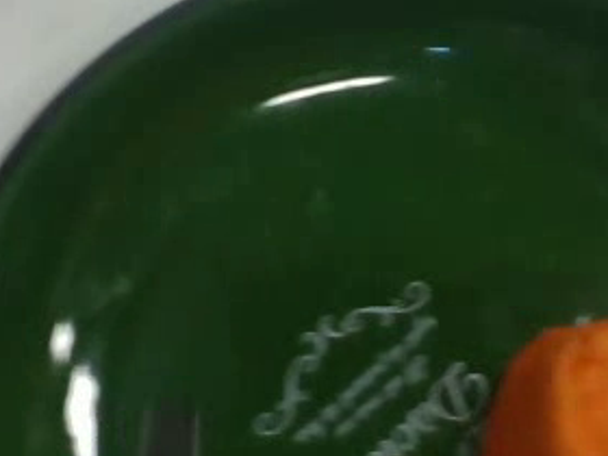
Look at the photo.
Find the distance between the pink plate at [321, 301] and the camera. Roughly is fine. I'd need a view that shows the pink plate, and this one doesn't.
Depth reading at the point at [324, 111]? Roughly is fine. Close to 33 centimeters.
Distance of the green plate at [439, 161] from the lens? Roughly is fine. Roughly 33 centimeters from the viewpoint.
